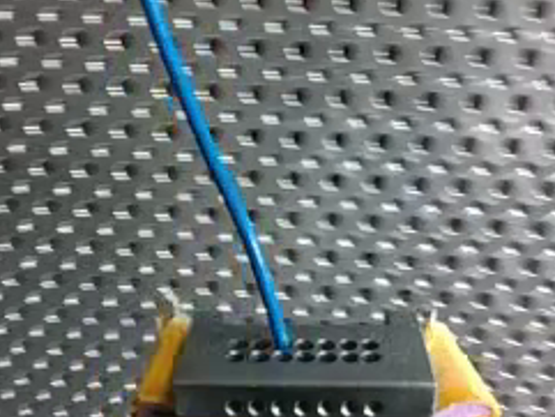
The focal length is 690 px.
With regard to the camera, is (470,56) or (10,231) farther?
(10,231)

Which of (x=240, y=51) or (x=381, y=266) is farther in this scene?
(x=381, y=266)

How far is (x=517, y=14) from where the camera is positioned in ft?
0.986

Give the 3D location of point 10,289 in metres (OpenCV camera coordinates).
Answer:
(-0.139, 0.042, 0.363)

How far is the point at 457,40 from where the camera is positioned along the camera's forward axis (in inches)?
12.05

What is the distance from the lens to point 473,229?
335 millimetres

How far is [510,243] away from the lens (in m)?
0.337

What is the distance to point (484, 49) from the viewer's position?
30.8cm

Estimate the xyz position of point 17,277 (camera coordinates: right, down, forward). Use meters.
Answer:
(-0.135, 0.036, 0.364)

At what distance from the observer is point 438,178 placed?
32.8 centimetres

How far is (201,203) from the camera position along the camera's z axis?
34.0 cm

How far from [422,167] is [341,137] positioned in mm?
41

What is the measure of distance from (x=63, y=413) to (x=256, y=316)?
0.132 m

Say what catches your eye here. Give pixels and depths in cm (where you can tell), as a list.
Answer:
- black connector (300, 376): 10.4 cm
- blue cable (201, 132)

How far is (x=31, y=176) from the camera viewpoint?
13.42 inches

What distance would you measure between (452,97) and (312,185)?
76mm

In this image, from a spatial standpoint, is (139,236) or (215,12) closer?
(215,12)

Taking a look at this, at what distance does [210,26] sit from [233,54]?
15 millimetres
